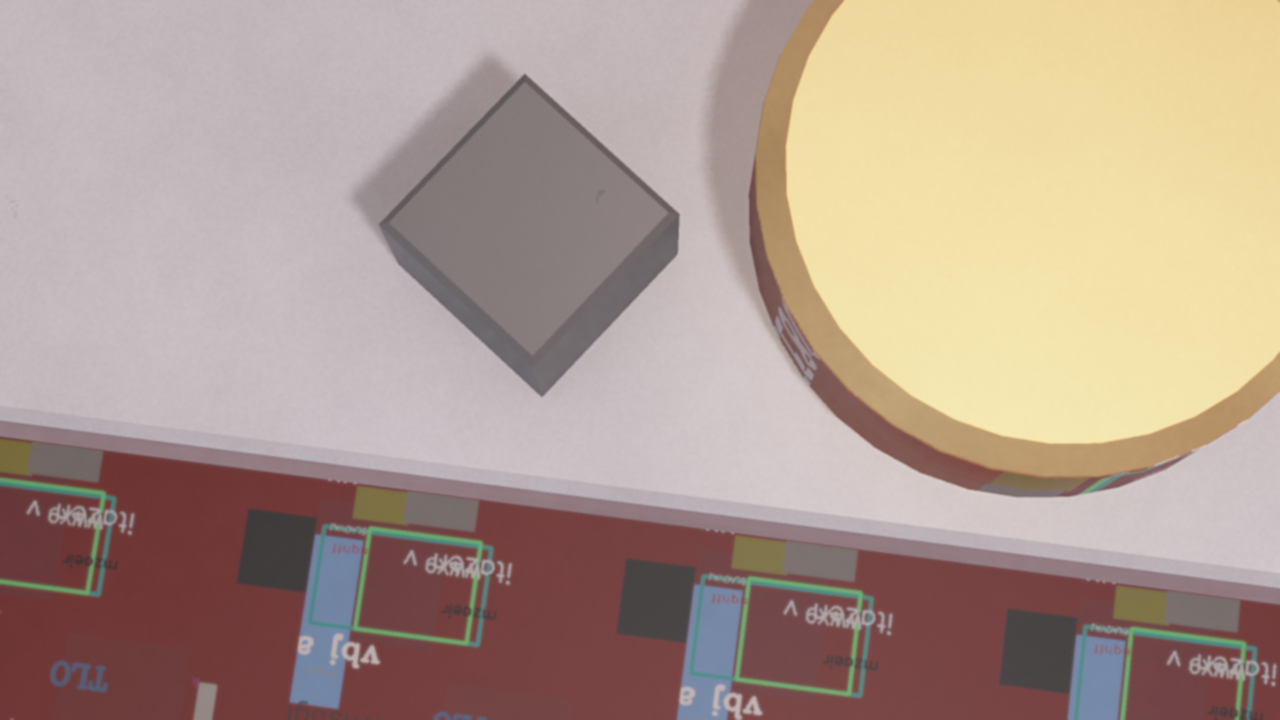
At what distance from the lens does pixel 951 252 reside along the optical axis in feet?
1.143

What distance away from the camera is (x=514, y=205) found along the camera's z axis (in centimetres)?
35.6

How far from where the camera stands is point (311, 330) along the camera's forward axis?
38.4 cm

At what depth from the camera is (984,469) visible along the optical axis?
351 millimetres

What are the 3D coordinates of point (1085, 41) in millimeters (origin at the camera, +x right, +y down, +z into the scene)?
(62, -44, 353)

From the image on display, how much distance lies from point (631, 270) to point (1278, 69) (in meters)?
0.094

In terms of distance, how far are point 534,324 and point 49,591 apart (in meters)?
0.723

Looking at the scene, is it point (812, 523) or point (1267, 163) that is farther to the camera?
point (812, 523)

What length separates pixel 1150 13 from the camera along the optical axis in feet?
1.160

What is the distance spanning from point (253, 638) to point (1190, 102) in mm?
732

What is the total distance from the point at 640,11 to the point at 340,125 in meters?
0.049

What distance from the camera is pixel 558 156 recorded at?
0.357 m

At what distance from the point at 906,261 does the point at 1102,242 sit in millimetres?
27

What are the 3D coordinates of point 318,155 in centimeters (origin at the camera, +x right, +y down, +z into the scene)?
(-4.9, -3.1, 38.9)

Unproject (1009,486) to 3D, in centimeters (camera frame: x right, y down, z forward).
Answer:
(5.3, 1.8, 36.3)

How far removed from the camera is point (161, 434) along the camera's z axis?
1.256 ft

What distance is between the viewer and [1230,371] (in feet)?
1.133

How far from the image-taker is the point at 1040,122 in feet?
1.152

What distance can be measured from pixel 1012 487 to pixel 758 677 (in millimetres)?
672

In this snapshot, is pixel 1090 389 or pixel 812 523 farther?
pixel 812 523
